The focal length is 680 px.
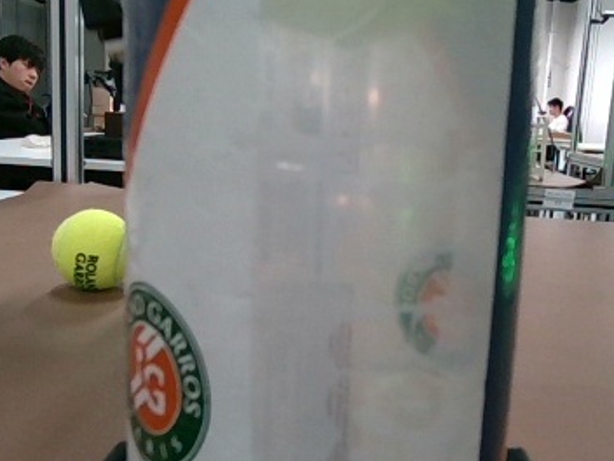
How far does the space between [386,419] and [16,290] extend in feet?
1.766

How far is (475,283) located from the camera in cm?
10.3

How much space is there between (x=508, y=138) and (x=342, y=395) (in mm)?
46

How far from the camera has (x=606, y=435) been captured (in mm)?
354

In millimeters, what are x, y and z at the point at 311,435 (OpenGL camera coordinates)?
(1, -30, -100)

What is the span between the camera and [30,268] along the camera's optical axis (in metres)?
0.656

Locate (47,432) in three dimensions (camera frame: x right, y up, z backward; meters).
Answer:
(-0.126, -0.099, -0.340)

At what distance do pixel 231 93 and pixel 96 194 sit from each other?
107.8 cm

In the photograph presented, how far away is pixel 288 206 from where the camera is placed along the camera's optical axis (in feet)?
0.315

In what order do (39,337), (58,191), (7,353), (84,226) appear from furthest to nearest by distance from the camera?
(58,191)
(84,226)
(39,337)
(7,353)

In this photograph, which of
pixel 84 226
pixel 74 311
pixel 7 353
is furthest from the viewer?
pixel 84 226

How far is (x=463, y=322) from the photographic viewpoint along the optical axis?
103 millimetres

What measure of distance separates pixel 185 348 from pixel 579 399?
1.179ft

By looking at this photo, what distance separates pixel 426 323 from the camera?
0.100 metres

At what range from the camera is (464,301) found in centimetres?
10.2

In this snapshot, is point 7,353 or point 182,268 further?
point 7,353

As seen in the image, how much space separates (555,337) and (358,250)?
462 millimetres

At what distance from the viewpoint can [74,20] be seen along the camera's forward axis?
1.153 meters

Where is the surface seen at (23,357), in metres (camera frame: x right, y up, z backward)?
(-0.175, -0.079, -0.434)

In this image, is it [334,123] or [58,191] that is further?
[58,191]

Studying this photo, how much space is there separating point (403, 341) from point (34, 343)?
16.21 inches

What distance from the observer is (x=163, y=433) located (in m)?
0.110

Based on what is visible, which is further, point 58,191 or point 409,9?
point 58,191
